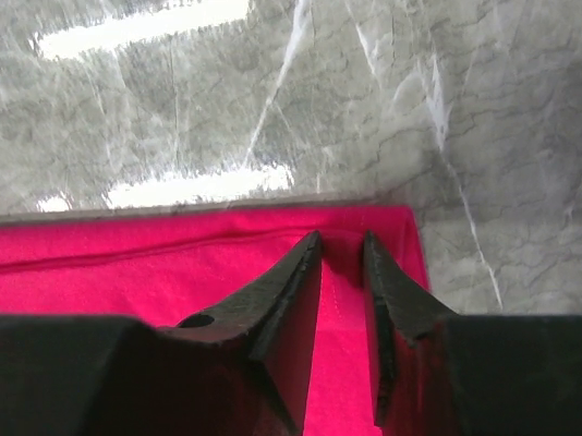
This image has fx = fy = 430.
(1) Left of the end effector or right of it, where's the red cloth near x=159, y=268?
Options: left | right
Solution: left
